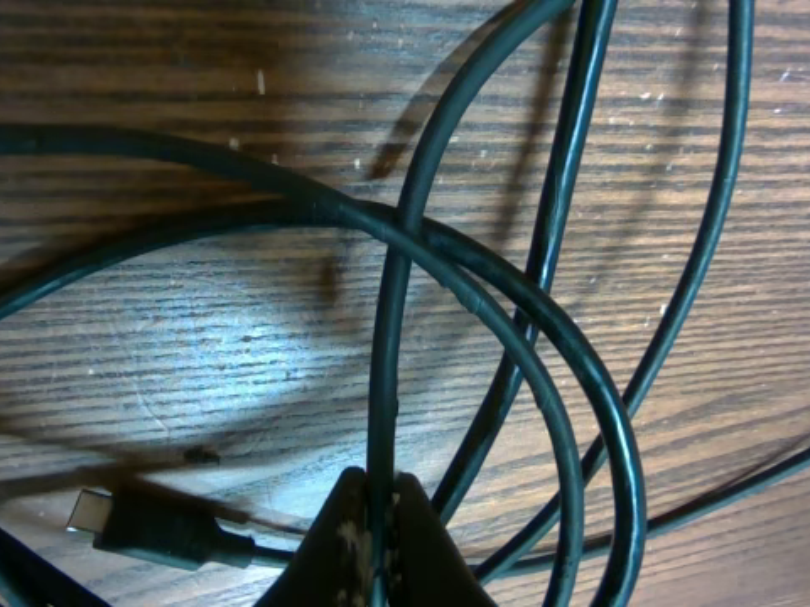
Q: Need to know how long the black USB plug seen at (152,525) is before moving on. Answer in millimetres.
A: 41 mm.
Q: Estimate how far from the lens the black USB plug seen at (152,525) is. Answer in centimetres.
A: 11.9 cm.
